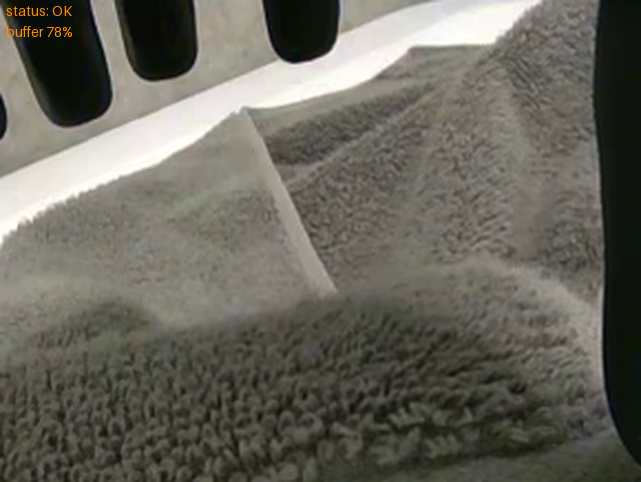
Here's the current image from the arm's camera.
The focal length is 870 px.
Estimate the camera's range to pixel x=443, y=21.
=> That's 80.3 centimetres.
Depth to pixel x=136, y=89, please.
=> Roughly 79.9 centimetres from the viewpoint.
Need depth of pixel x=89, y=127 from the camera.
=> It's roughly 76.6 centimetres from the lens.
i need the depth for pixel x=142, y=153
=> Somewhere near 68.2 centimetres.
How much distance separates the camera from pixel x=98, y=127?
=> 77.1 centimetres or so.
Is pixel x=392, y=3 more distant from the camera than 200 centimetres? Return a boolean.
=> false
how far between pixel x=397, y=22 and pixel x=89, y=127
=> Estimated: 34.8 centimetres.
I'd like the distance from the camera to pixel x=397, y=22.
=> Close to 92.5 centimetres.
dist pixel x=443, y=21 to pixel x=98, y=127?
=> About 32.4 centimetres apart.
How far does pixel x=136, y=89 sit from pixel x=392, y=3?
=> Just about 35.8 centimetres.
